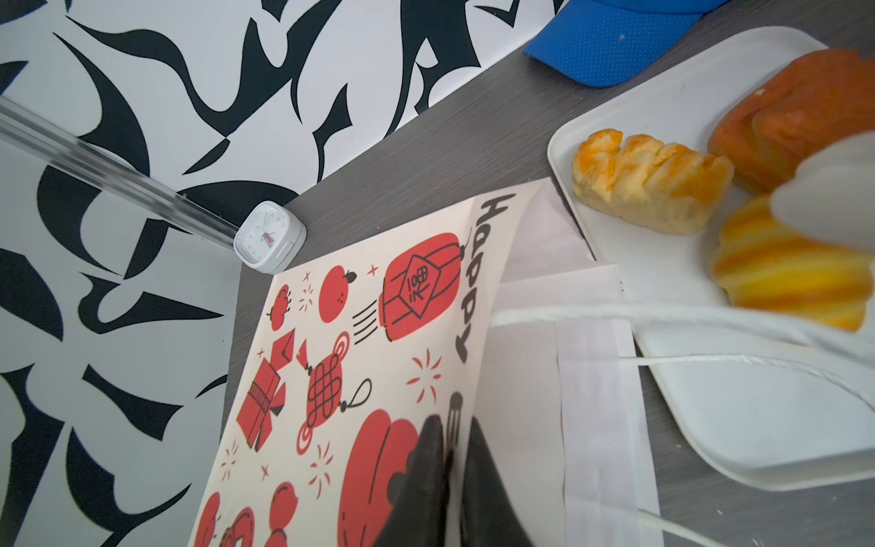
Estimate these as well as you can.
Q1. Would a gripper nudging the yellow croissant @ <782, 272> straight to the image's vertical midline push it right or left?
A1. left

Q2. A stop to keep the yellow croissant @ <782, 272> from being dragged toward the gripper should go on which side of the yellow croissant @ <782, 272>, right or left, in the camera's view?
A2. left

Q3. If someone blew on the white tray @ <782, 431> from the side facing the middle of the photo, which way would it drift in the image, left or right?
A3. right

